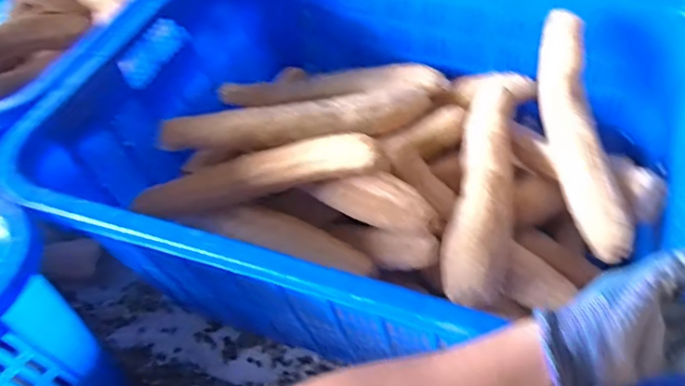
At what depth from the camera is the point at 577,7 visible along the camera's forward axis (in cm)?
82.7

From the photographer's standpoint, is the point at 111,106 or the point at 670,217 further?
the point at 111,106

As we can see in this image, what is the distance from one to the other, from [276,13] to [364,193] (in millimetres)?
435

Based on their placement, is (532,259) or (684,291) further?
(532,259)

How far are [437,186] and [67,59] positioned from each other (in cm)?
53.0

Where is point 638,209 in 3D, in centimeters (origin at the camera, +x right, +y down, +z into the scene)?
(39.0, 2.3, 72.0)

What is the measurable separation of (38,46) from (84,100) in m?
0.533

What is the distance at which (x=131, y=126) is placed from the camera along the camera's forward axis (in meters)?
0.914

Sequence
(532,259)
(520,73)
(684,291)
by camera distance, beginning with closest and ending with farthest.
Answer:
1. (684,291)
2. (532,259)
3. (520,73)

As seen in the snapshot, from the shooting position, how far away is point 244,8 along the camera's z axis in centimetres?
102.2

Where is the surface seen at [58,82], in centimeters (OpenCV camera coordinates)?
(-35.8, -14.4, 80.4)

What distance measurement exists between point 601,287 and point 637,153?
1.994ft

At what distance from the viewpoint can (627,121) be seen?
2.893ft

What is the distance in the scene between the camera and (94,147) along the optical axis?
0.846 meters

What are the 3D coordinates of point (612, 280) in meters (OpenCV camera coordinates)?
(0.192, 0.063, 0.392)

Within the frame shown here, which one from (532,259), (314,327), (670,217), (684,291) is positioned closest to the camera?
(684,291)

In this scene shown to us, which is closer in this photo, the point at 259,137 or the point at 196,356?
the point at 259,137

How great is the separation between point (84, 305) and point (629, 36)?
1.006m

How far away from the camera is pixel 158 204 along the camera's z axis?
866 mm

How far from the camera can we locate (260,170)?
828mm

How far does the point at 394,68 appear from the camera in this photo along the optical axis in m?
1.005

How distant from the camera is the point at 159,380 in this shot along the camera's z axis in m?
0.982

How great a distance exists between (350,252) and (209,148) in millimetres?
258
